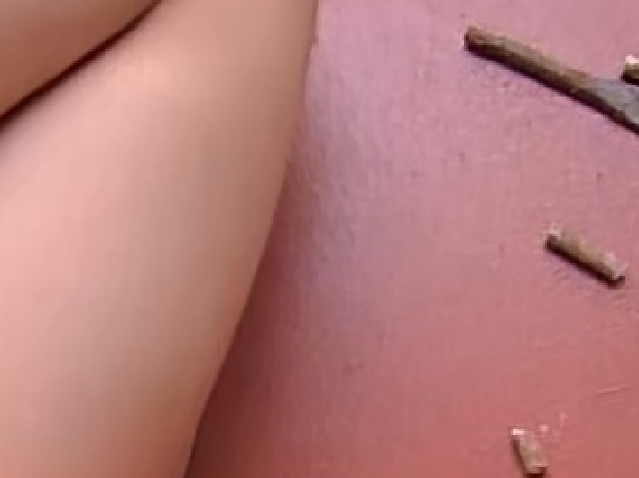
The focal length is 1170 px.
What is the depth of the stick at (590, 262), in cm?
41.9
